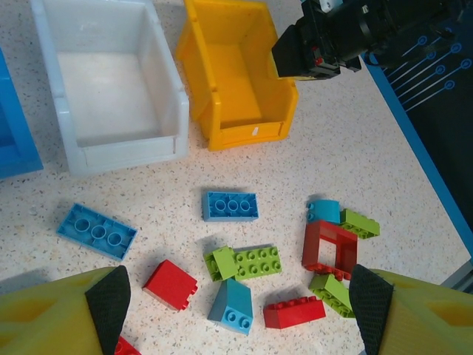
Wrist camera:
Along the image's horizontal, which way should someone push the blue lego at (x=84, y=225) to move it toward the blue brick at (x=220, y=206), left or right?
Right.
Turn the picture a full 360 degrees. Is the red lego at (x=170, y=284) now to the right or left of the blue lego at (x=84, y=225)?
Right.
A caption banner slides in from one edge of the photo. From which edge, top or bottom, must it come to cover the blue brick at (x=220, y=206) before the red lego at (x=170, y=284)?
Top.
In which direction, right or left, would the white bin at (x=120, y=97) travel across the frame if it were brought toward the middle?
Right.
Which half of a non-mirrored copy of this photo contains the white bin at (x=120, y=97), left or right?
Left.
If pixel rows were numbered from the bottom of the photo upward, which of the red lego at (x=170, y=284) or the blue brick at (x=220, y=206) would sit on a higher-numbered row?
The blue brick.
